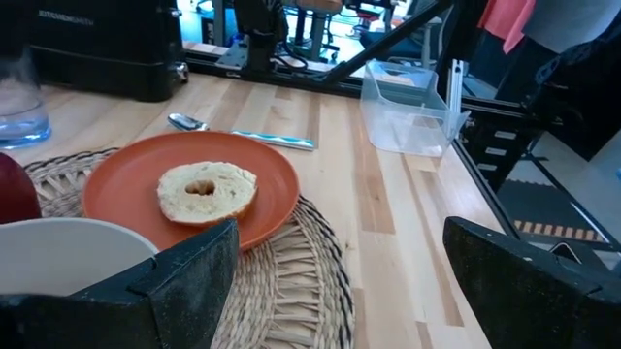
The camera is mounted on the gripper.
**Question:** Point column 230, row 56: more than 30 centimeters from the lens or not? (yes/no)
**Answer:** yes

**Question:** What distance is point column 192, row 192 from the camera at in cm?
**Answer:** approx. 30.6 centimeters

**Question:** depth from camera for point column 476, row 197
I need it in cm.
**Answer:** approx. 42.5 centimeters

